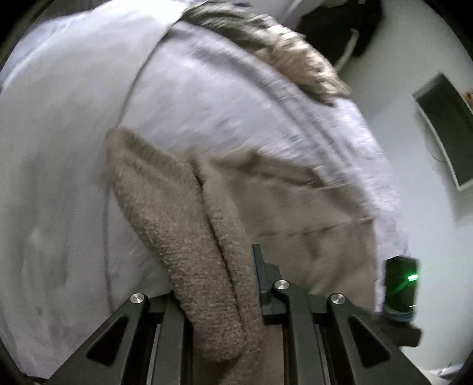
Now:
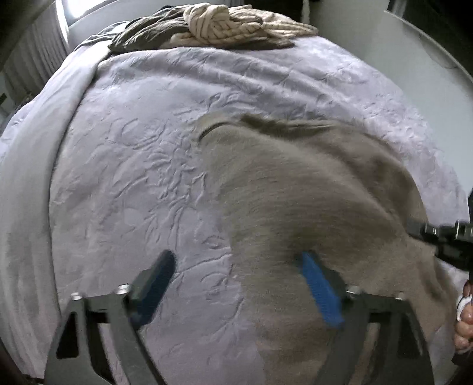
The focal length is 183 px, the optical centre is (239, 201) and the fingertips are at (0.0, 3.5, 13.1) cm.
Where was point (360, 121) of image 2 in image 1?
[361, 189]
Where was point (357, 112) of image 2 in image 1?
[362, 180]
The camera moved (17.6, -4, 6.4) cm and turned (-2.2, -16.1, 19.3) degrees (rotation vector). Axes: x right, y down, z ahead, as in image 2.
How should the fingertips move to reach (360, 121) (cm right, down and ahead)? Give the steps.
In image 1: (361, 189)
Lens distortion: too large to triangulate
Depth by eye ~ 20.5 cm
Right of the camera ~ 17.6 cm
Down from the camera ~ -11.6 cm
Offset = (right, down, depth) - fingertips = (17.6, -11.6, 20.5) - (0.0, 3.5, 13.1) = (17.6, -15.1, 7.4) cm
Is that point where the fingertips would close? no
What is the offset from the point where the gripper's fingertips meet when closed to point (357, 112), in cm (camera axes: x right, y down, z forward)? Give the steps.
In image 1: (362, 180)
Lens distortion: too large to triangulate
Depth by eye ~ 21.4 cm
Right of the camera ~ 18.1 cm
Down from the camera ~ -13.8 cm
Offset = (right, down, depth) - fingertips = (18.1, -13.8, 21.4) - (0.0, 3.5, 13.1) = (18.1, -17.3, 8.3) cm
Is that point where the fingertips would close? no
